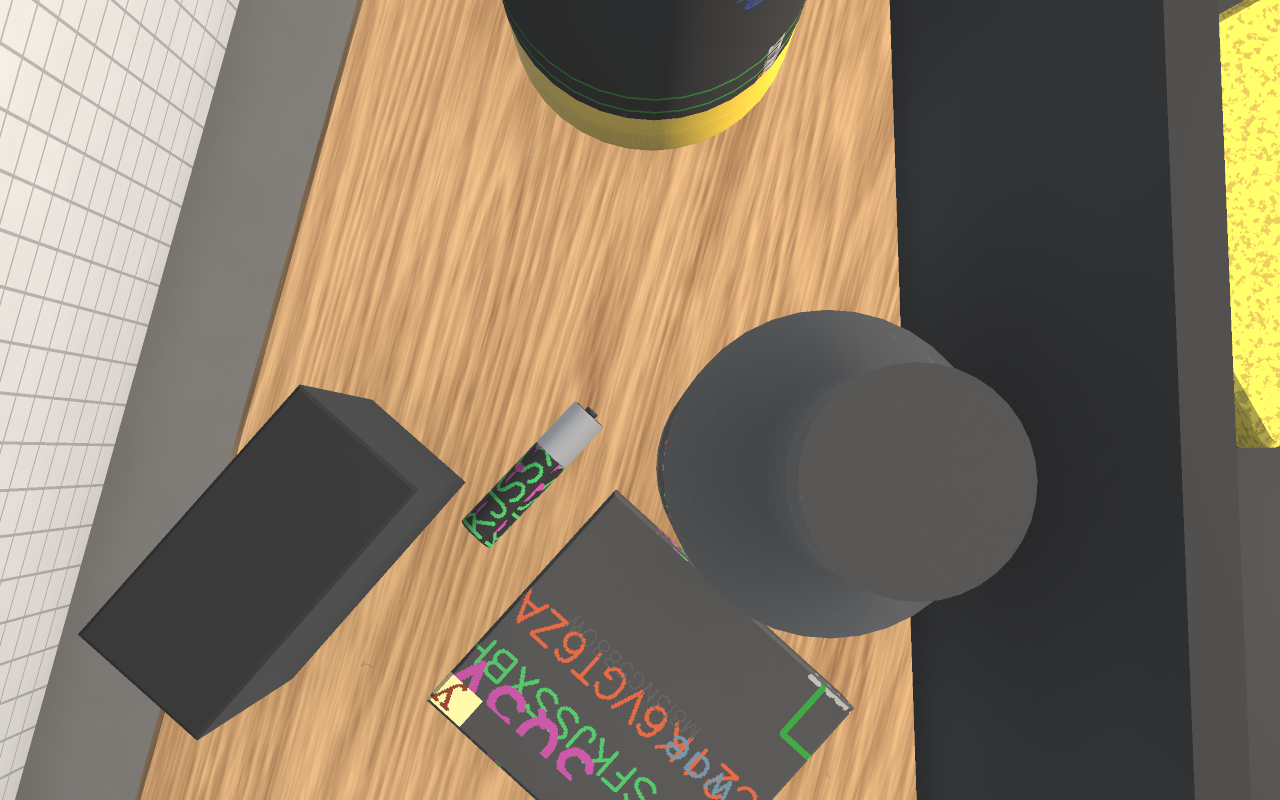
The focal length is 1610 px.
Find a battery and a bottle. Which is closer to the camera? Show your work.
Battery: at (532, 474), depth: about 42.2 cm
Bottle: at (847, 476), depth: about 20.2 cm
Compare the depths: 20.2 < 42.2
Closer: bottle
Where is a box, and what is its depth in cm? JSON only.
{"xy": [271, 557], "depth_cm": 33.7}
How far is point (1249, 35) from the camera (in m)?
0.405
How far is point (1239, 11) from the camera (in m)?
0.405
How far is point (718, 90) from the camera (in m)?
0.378
